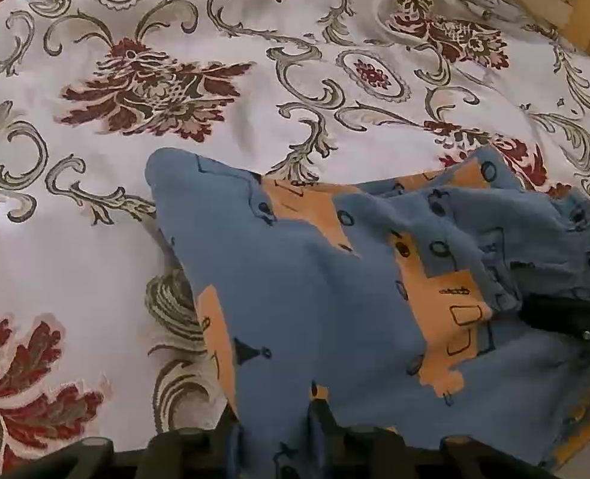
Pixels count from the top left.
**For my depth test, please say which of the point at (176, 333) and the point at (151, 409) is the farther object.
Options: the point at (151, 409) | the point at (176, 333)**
the point at (176, 333)

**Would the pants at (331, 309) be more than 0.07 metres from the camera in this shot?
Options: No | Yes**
Yes

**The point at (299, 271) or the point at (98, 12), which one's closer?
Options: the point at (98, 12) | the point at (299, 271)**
the point at (299, 271)

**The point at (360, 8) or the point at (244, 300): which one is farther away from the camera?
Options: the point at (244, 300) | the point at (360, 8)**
the point at (360, 8)

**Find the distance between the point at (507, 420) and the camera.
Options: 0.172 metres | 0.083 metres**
0.172 metres

